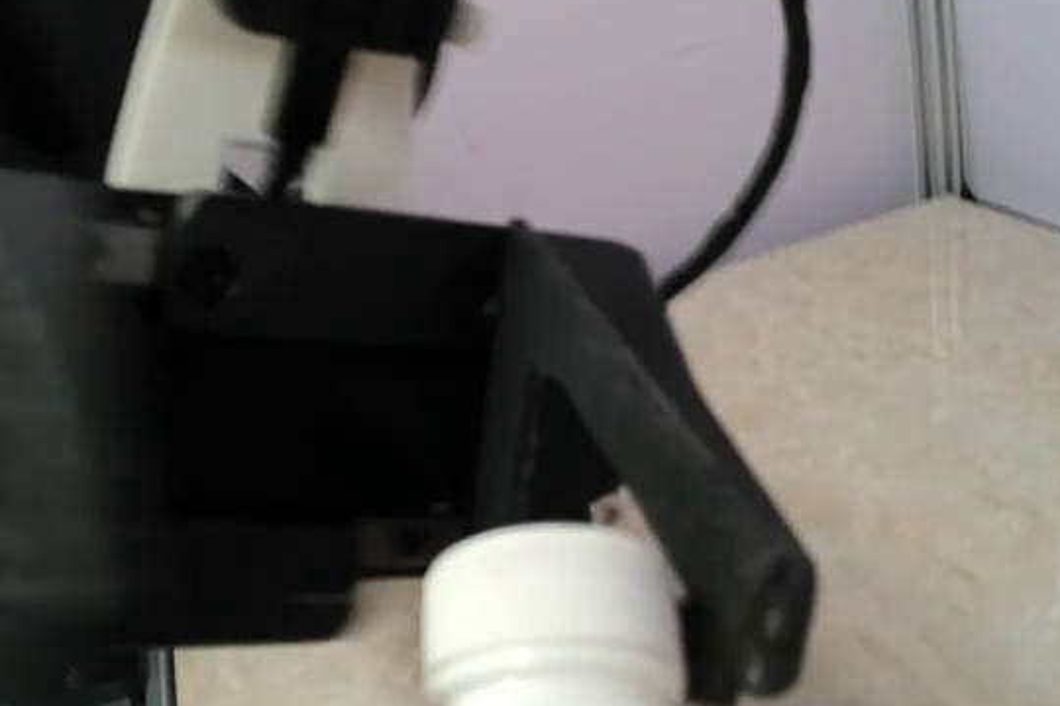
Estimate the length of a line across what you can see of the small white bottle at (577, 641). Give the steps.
Physical size ≈ 2.4 cm
Endpoints: (423, 641), (680, 641)
Size in the image = 680 - 423 = 257 px
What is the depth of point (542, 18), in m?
0.755
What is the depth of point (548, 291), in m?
0.144
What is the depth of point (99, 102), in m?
0.193
